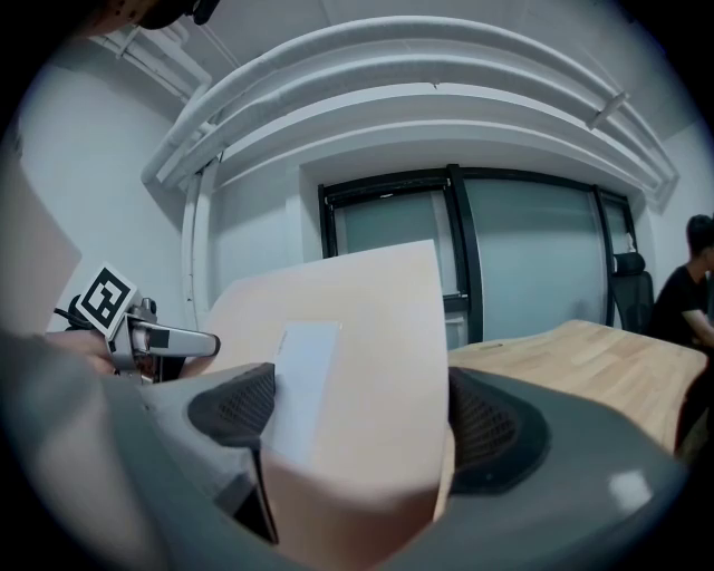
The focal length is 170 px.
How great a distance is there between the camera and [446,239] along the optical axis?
40.70 inches

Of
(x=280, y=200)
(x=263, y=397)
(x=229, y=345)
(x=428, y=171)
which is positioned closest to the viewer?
(x=263, y=397)

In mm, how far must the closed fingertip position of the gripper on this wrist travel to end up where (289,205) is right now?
980

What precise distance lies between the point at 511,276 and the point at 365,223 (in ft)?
3.59

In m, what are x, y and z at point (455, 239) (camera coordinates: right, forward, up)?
(0.629, 0.978, 0.298)

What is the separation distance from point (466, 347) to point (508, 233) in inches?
35.05

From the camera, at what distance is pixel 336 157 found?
32.62 inches

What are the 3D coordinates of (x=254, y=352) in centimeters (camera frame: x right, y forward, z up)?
(-7.5, 10.7, -4.9)

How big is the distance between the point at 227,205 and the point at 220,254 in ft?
1.21

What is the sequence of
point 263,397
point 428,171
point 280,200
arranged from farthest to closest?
point 428,171 > point 280,200 > point 263,397

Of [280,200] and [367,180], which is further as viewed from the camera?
[367,180]

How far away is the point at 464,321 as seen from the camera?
100.0 cm

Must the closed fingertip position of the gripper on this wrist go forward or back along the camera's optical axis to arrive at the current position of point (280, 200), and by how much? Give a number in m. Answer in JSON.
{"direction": "forward", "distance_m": 0.781}

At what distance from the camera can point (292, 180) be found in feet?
2.80

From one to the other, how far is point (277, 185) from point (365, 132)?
2.013 ft

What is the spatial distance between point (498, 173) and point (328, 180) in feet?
4.08

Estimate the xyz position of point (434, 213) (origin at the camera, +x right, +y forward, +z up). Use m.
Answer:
(0.523, 1.045, 0.492)

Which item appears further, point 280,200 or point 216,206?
point 216,206

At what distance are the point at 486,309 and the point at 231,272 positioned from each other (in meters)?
1.74

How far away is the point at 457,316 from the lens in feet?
3.32

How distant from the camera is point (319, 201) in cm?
109.8

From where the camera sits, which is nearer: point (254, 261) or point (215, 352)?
point (215, 352)

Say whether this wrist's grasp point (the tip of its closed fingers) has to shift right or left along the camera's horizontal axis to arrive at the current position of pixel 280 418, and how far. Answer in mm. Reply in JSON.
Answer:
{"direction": "left", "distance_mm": 35}

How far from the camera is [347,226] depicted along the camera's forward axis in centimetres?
116.9

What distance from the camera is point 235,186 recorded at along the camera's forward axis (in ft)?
3.19

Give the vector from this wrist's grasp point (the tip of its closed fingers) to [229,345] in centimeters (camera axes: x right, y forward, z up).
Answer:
(-10.4, 1.4, 0.1)

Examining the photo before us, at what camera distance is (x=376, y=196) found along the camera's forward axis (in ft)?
3.47
